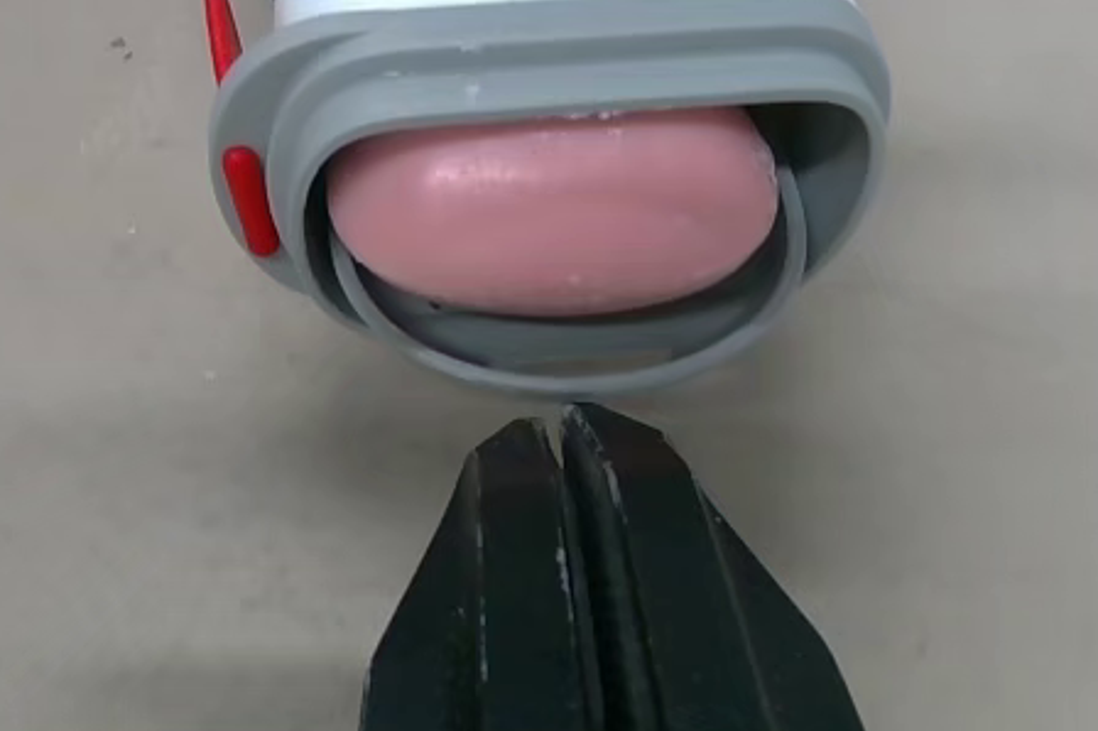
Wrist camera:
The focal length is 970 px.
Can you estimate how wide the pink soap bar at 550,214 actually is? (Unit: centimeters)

2.0 centimeters

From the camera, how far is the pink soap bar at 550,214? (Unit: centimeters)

9.5 centimeters

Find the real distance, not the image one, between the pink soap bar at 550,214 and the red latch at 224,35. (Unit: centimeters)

6.1 centimeters

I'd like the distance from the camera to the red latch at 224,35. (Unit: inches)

5.1 inches

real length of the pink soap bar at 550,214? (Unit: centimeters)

4.5 centimeters

